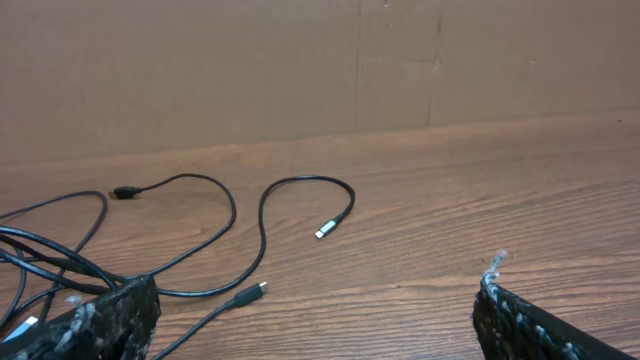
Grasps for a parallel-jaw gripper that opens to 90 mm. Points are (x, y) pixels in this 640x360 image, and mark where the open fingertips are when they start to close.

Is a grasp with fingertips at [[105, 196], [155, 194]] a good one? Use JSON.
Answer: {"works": true}

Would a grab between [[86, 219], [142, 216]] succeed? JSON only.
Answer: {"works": false, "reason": "misses"}

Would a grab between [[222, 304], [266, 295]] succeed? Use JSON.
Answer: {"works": false, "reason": "slips"}

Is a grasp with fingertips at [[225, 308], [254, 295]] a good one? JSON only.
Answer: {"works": false, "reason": "too_narrow"}

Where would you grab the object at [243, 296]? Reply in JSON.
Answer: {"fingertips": [[237, 285], [252, 315]]}

